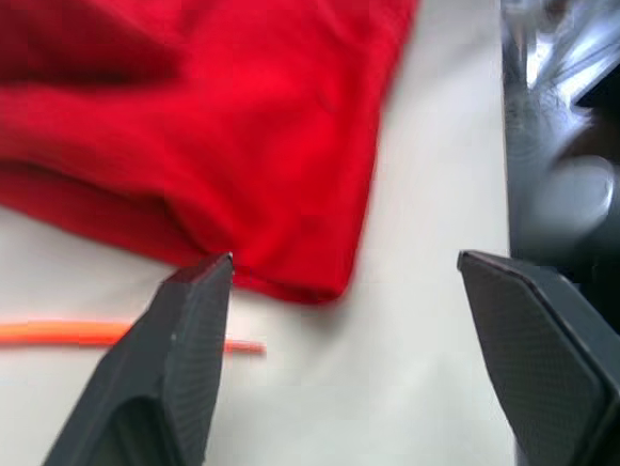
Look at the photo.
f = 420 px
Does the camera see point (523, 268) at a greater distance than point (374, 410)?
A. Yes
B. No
B. No
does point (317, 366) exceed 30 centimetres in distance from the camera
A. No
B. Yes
A. No
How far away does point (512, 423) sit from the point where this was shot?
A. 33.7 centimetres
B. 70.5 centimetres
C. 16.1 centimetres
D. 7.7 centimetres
D. 7.7 centimetres
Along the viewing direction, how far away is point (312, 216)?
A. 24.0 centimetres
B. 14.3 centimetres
B. 14.3 centimetres
